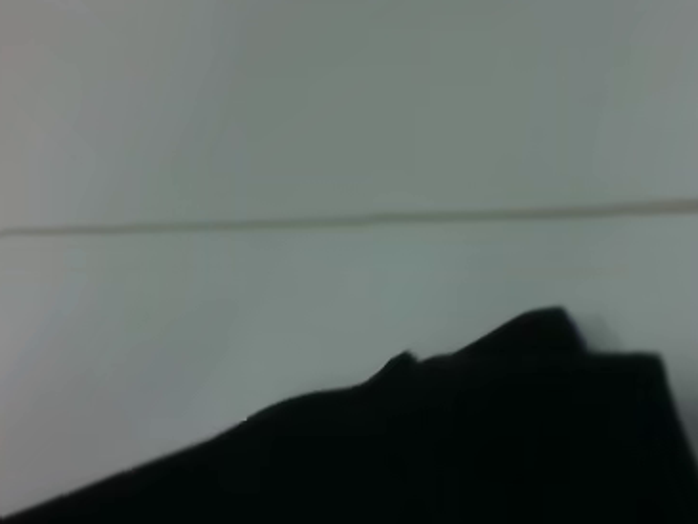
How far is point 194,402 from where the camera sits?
1.307ft

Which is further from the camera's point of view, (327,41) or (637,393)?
(327,41)

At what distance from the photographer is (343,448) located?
1.044 ft

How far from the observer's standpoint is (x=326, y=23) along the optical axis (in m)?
0.532

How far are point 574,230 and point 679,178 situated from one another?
36 millimetres

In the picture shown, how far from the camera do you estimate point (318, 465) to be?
1.044 ft

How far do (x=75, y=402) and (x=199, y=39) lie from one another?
0.729ft

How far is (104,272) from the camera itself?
478mm

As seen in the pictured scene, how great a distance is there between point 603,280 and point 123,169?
0.256 meters

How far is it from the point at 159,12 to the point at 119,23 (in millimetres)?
26

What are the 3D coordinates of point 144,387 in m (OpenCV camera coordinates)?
(-0.073, 0.045, 0.416)

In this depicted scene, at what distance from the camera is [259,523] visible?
314 millimetres

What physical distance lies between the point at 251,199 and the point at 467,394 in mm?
178

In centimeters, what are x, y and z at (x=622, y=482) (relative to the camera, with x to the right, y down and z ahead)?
(6.7, 5.4, 28.3)

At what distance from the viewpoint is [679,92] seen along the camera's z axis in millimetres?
391

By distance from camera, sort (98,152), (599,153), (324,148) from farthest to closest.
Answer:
(98,152) → (324,148) → (599,153)

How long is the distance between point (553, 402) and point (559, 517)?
0.111ft

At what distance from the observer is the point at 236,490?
1.063 ft

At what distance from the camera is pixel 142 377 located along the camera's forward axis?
42.0cm

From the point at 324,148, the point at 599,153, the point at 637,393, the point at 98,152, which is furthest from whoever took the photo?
the point at 98,152

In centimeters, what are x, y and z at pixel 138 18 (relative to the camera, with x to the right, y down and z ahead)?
(-11.2, -13.0, 62.6)

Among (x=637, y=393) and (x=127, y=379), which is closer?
(x=637, y=393)

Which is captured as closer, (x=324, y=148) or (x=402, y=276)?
(x=402, y=276)
